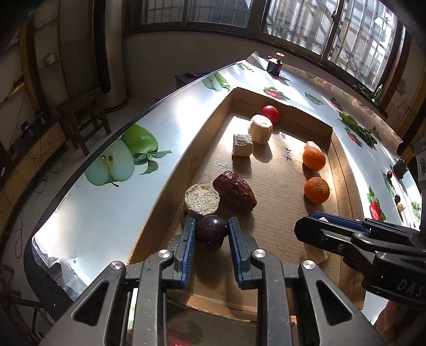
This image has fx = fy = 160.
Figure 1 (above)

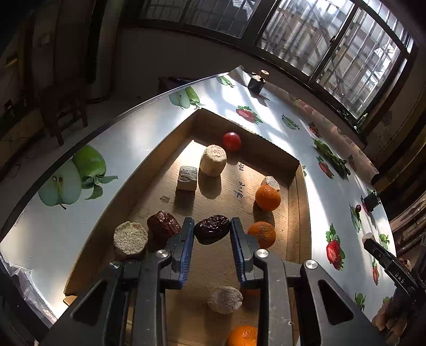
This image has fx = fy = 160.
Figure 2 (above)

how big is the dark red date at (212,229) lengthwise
27 mm
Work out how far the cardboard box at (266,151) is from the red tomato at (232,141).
67 mm
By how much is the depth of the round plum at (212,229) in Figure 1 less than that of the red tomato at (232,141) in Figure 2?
138 mm
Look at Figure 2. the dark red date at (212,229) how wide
18 mm
